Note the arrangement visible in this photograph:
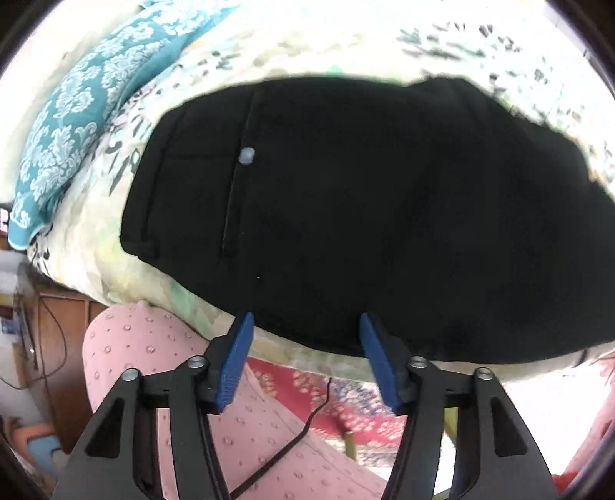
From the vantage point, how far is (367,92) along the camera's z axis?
0.443 ft

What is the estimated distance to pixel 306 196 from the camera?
133 millimetres

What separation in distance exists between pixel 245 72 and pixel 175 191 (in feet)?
0.699

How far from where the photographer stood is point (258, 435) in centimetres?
12.0

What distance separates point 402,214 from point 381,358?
0.264 feet

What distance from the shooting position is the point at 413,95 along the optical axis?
0.452 ft

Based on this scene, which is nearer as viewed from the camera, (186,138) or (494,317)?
(494,317)

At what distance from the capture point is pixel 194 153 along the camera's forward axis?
0.144m

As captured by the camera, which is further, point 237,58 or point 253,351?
point 237,58

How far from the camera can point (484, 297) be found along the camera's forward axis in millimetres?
113

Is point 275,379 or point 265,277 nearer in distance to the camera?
point 265,277

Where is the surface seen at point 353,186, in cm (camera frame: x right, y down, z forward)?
(2.8, -3.9, 13.0)

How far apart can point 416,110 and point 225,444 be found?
0.815 feet

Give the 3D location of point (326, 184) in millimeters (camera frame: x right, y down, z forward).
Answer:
(13, -41, 132)

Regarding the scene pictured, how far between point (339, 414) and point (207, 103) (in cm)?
68.5

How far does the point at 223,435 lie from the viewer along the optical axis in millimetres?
102

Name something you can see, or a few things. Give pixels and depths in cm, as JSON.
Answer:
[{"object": "silver button", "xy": [246, 156], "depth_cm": 14.0}, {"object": "black pants", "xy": [365, 215], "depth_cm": 12.7}]

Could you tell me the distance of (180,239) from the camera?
0.143 metres
